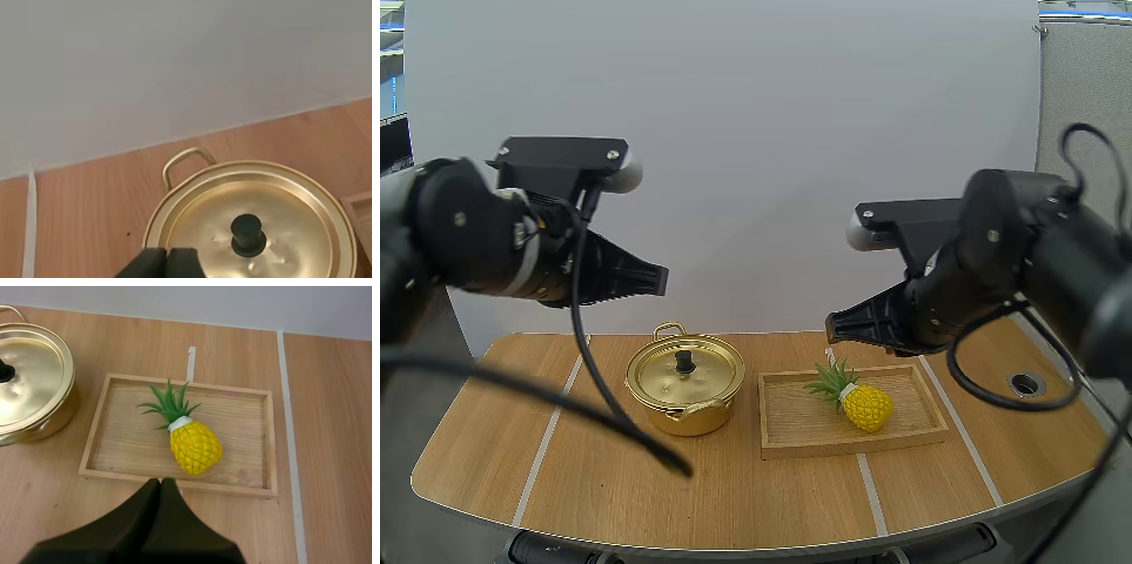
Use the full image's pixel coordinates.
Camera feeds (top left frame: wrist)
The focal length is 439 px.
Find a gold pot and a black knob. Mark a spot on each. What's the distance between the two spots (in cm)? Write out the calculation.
Gold pot: pixel (249, 266), depth ≈ 33.6 cm
Black knob: pixel (247, 234), depth ≈ 32.5 cm
Offset in the image plane ≈ 2.6 cm
Depth offset = 33.6 - 32.5 = 1.1 cm
Distance = √(offset in the image plane² + depth offset²) = √(2.6² + 1.1²) = 2.8 cm
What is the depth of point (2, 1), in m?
0.36
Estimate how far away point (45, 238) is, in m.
0.46
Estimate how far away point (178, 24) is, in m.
0.42
